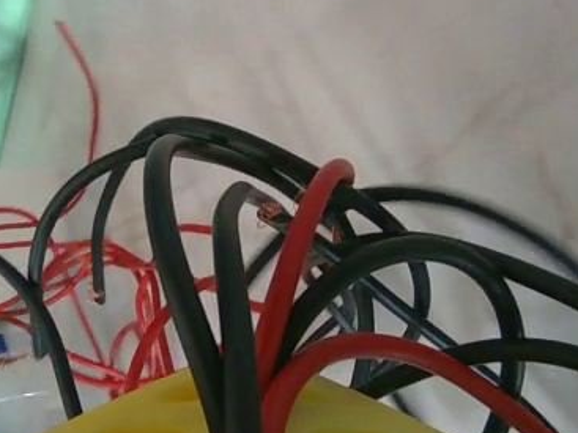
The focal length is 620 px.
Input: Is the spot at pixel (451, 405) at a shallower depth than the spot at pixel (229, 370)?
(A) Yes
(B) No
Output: (B)
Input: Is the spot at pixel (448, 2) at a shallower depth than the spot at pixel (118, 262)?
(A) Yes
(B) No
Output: (A)
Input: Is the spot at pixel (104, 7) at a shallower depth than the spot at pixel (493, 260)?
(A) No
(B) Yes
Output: (A)
